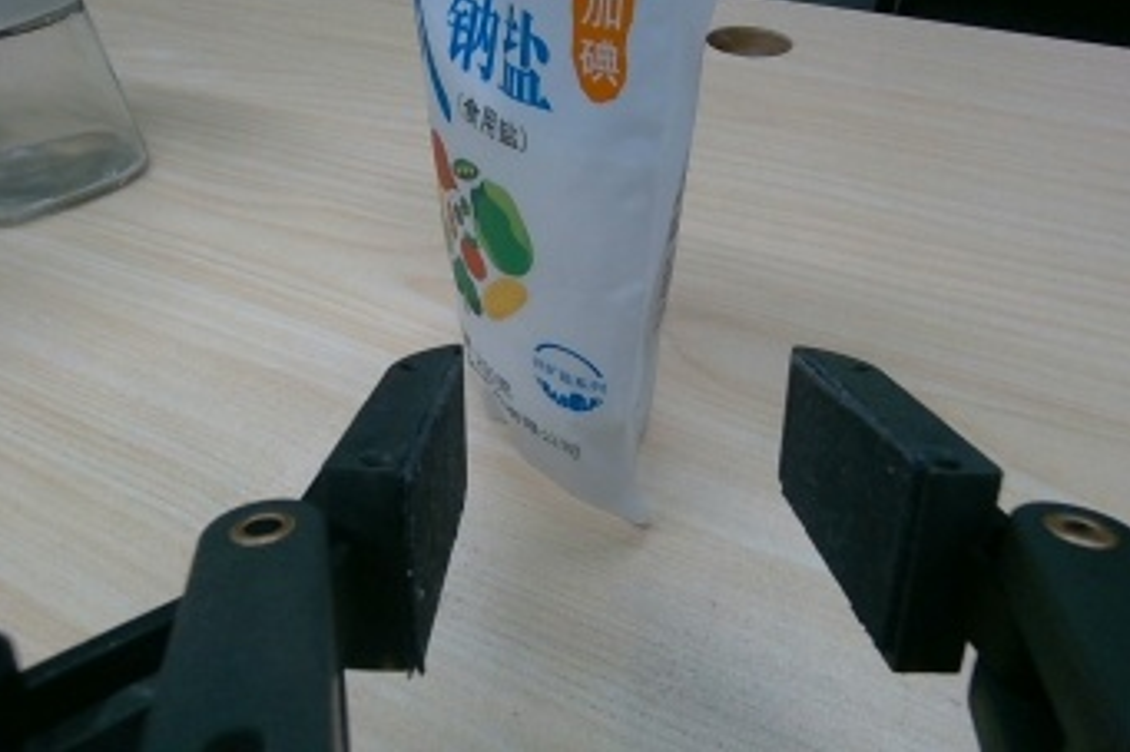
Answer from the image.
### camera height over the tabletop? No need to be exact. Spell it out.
fifteen centimetres

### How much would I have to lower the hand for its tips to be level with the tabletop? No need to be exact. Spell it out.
seven centimetres

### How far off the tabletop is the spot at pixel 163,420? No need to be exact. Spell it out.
zero centimetres

